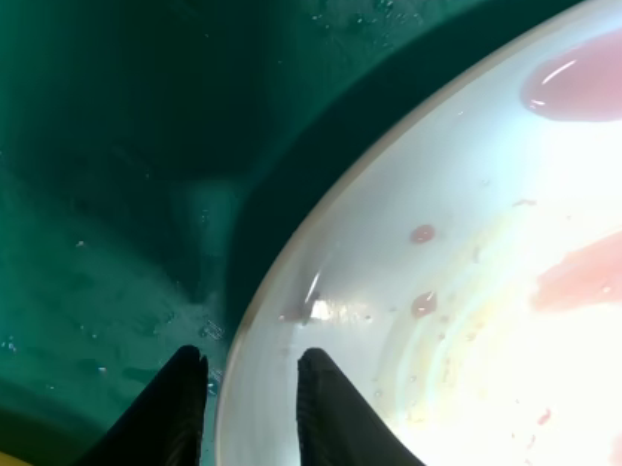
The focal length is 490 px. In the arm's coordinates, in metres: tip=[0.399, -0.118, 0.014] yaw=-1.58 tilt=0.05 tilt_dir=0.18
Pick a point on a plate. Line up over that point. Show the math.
Plate: pixel (518, 258)
Going straight down, the gripper lands at: (248, 332)
Offset right in the picture ≈ 0.055 m
Offset up in the picture ≈ 0.019 m
Picture right, in the arm's axes = (cos(yaw), sin(yaw)) = (cos(-1.58), sin(-1.58)) = (-0.009, -1.000)
Picture up, in the arm's axes = (-sin(yaw), cos(yaw)) = (1.000, -0.009)
Move = offset right · picture right + offset up · picture up = 0.055 · (-0.009, -1.000) + 0.019 · (1.000, -0.009) = (0.019, -0.055) m
Goal = tip + move = (0.399, -0.118) + (0.019, -0.055) = (0.418, -0.173) m
Length of the move = √(0.019² + (-0.055)²) = 0.058 m
Lined up to begin with (within 0.02 m)? 0.058 ≥ 0.02, so no
